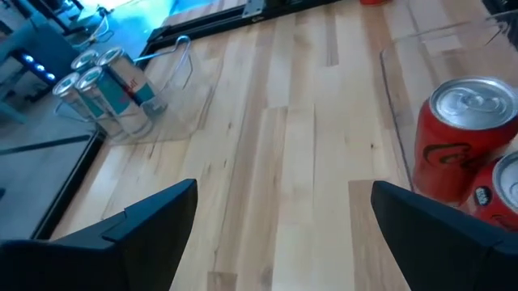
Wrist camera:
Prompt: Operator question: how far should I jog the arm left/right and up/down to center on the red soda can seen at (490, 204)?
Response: right: 13.4 cm, down: 3.4 cm

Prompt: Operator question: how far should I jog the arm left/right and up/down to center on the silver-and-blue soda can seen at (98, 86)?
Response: left: 27.9 cm, up: 0.6 cm

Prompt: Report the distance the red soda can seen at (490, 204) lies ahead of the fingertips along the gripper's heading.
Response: 4.6 cm

